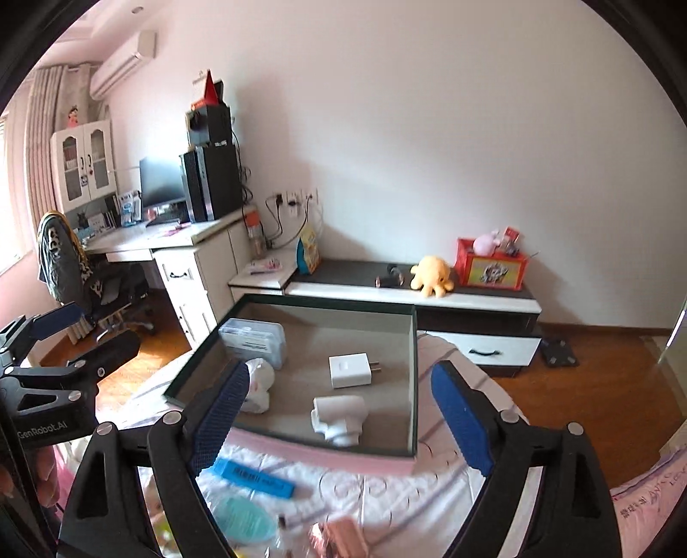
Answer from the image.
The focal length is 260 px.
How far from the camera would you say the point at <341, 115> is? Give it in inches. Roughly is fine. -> 42
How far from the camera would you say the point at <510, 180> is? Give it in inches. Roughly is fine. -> 40
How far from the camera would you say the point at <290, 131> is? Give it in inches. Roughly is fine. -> 45
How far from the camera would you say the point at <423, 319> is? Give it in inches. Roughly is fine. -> 44
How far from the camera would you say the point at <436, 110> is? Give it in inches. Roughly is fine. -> 38
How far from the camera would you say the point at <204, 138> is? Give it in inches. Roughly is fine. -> 38
